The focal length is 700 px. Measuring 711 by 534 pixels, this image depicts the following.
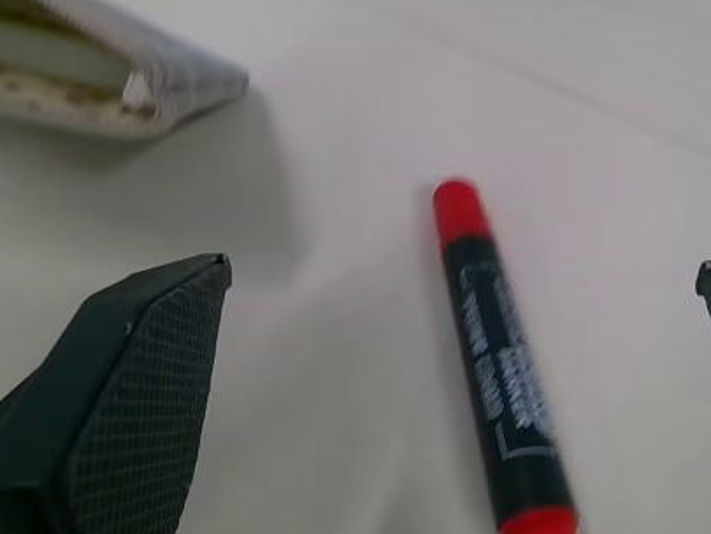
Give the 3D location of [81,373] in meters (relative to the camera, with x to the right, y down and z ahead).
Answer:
(-0.026, 0.010, 0.067)

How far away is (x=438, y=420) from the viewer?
17.4 centimetres

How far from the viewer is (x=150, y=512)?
7.3 cm

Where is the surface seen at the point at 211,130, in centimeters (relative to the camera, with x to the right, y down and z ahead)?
(-5.0, -4.8, 24.3)

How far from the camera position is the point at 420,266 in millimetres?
210

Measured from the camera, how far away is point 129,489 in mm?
69

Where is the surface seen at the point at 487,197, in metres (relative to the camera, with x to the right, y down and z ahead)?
(0.046, -0.024, 0.239)

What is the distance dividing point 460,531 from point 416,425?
2.7 cm

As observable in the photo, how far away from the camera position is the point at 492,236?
8.34 inches

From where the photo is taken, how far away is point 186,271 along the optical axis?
9.2 centimetres

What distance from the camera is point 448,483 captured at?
0.163m

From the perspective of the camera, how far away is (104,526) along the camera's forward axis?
6.4cm

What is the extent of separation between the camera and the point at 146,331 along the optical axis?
0.074 meters
